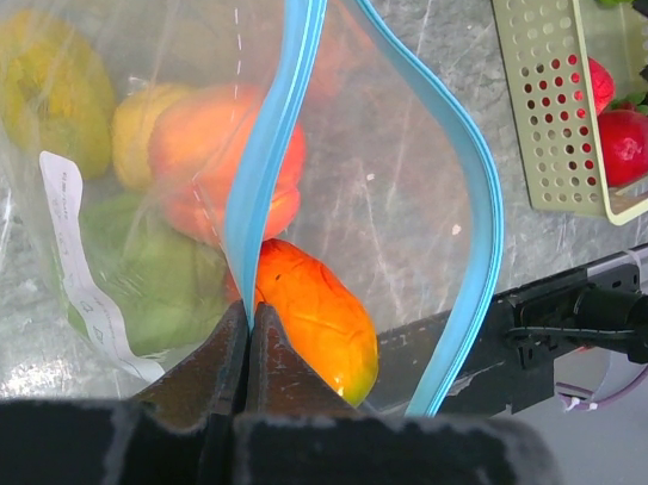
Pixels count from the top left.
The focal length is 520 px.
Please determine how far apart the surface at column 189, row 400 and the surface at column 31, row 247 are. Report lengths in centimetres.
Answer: 27.9 cm
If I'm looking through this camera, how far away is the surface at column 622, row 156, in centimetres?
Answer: 50.3 cm
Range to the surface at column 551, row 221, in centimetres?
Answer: 55.3 cm
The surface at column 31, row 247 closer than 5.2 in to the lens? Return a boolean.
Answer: False
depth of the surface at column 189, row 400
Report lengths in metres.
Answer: 0.076 m
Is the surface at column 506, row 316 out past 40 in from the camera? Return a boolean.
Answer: False
